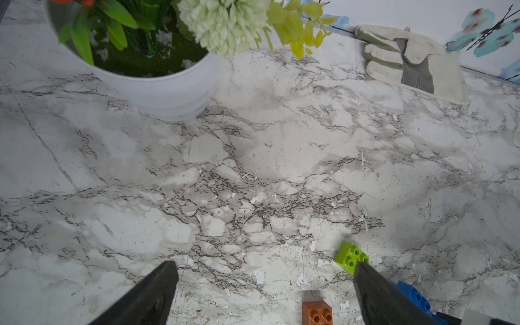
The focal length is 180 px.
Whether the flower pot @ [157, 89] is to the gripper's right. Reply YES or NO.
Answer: NO
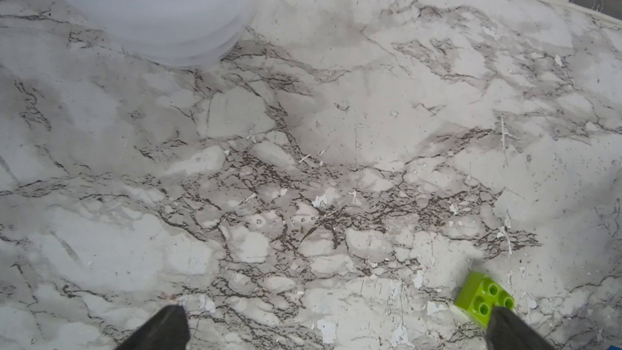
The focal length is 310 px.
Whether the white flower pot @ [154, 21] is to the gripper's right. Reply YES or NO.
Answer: NO
